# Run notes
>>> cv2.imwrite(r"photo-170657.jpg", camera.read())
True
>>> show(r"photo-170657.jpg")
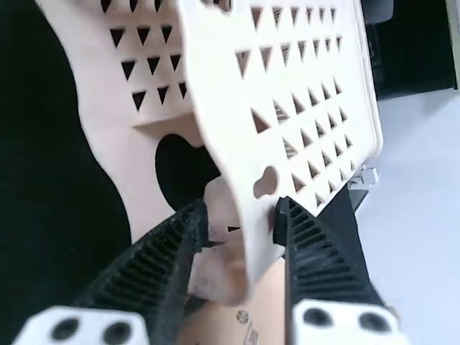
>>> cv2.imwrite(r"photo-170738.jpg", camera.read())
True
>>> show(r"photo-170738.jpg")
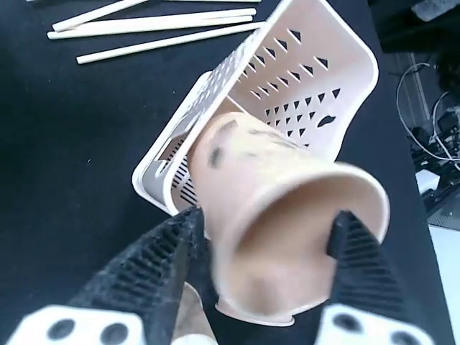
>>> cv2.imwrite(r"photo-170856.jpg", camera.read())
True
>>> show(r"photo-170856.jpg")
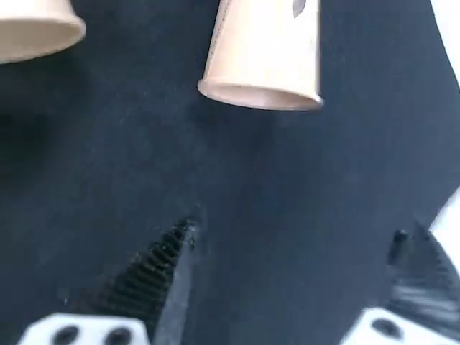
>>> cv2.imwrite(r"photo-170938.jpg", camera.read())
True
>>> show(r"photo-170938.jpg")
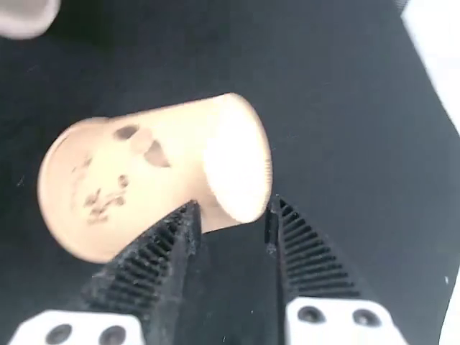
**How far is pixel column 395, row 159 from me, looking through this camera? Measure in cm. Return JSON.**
{"value_cm": 36.8}

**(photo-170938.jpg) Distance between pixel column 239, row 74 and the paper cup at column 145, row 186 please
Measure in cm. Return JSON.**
{"value_cm": 13.5}

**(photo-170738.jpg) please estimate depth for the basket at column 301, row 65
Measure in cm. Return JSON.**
{"value_cm": 24.8}

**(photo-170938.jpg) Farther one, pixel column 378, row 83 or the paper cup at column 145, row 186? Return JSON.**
{"value": "pixel column 378, row 83"}

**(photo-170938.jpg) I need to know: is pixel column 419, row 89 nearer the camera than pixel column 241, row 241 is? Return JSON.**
{"value": false}

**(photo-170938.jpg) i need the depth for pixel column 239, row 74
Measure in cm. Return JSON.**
{"value_cm": 24.8}

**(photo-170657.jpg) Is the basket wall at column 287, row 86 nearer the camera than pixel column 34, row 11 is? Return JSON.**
{"value": false}

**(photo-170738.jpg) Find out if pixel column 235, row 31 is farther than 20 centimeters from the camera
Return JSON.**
{"value": true}

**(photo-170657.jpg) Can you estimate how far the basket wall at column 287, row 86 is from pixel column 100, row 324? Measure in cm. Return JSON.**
{"value_cm": 14.4}

